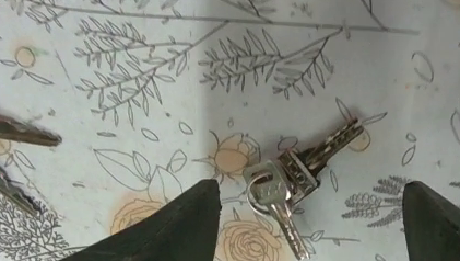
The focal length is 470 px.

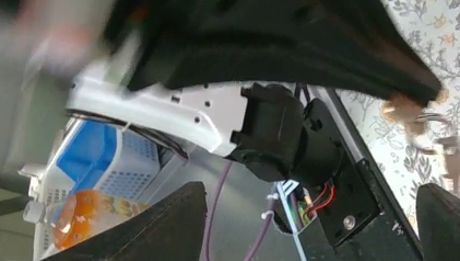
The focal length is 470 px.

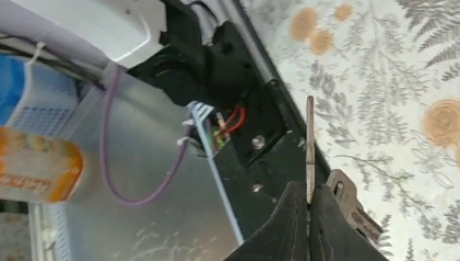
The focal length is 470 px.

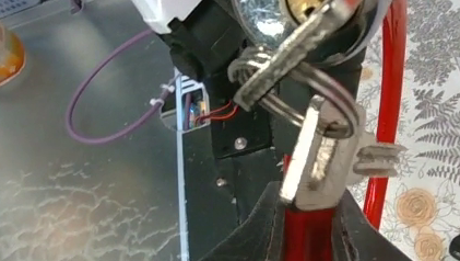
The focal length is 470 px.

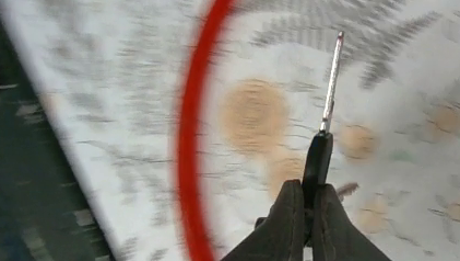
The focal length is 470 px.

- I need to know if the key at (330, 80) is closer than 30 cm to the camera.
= Yes.
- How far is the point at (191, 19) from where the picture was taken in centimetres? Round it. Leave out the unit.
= 27
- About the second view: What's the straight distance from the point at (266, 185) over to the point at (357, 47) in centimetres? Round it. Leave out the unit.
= 49
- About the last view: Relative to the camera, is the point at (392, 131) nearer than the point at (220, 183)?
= Yes.
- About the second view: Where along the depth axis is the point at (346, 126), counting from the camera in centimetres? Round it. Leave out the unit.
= 56
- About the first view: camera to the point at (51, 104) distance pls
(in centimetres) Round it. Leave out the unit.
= 20
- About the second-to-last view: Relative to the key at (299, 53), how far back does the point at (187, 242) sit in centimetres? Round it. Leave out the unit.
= 43
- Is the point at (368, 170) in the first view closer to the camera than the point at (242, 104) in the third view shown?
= Yes.
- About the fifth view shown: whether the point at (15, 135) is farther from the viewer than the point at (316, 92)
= Yes.
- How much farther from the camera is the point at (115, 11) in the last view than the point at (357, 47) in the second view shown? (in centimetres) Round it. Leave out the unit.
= 12
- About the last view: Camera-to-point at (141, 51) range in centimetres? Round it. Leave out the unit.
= 28
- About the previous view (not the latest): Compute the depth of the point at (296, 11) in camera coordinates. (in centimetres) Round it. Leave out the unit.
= 10
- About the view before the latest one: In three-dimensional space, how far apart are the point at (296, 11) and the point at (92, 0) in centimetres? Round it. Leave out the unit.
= 77
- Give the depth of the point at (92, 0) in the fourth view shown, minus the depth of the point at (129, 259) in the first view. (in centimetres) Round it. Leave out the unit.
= 72
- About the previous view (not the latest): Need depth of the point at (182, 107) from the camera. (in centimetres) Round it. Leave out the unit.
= 62
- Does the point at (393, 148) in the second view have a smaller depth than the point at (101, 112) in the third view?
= Yes.
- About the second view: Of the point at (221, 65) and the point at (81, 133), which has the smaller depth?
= point at (221, 65)
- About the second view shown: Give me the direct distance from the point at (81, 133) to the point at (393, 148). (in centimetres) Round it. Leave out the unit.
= 72
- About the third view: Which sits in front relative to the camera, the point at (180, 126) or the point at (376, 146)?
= point at (376, 146)
